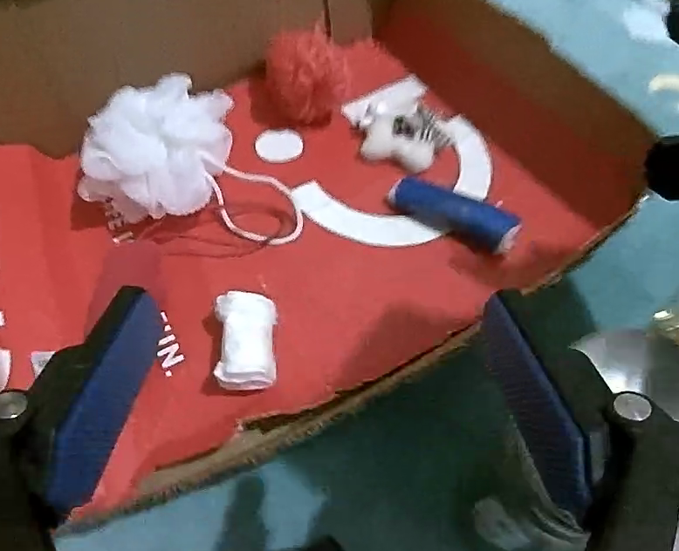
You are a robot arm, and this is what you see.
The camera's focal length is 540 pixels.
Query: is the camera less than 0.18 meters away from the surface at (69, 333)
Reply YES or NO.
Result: NO
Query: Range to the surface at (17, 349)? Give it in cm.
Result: Roughly 23.9 centimeters from the viewpoint.
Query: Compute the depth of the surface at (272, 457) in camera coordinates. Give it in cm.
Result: I'd estimate 24.7 centimeters.
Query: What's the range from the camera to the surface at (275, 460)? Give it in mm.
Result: 247 millimeters, roughly.
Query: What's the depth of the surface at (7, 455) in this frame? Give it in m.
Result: Estimated at 0.066 meters.
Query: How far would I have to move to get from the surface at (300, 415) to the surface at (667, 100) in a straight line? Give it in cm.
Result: Approximately 37.6 centimeters.
